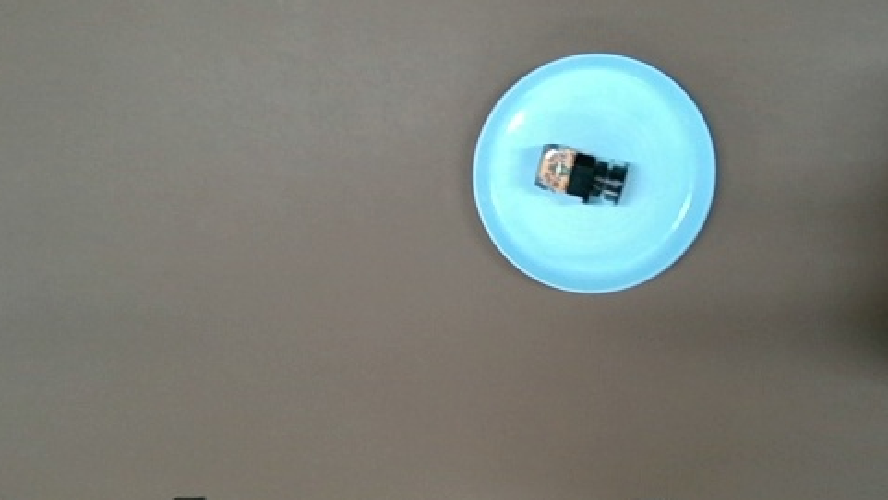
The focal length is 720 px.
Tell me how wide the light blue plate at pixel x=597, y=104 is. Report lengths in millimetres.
186 millimetres.
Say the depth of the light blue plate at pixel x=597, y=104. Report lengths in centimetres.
55.6 centimetres.
